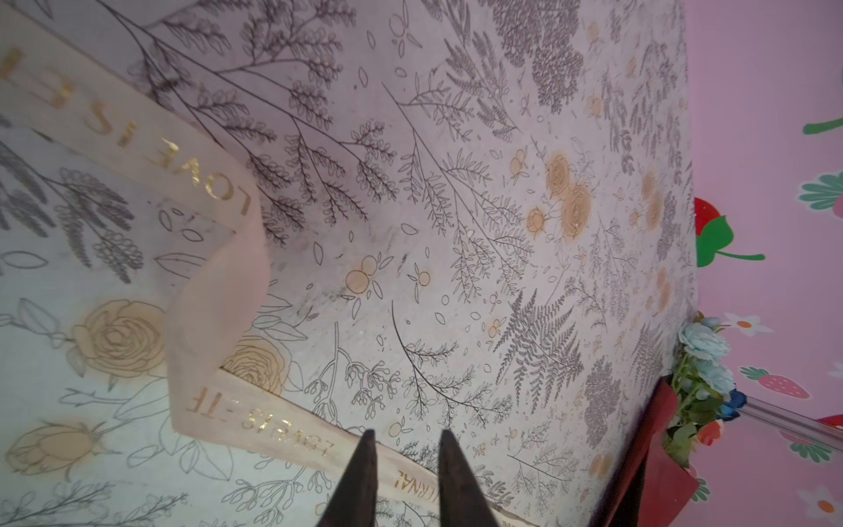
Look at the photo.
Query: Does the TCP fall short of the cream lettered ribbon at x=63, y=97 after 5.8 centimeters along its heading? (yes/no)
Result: No
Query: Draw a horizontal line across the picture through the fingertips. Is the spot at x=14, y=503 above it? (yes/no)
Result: No
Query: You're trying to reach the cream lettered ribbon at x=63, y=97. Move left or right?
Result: left
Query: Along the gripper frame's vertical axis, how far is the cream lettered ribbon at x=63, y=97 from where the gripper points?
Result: Up 9.3 centimeters
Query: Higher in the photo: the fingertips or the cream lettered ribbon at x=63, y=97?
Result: The cream lettered ribbon at x=63, y=97
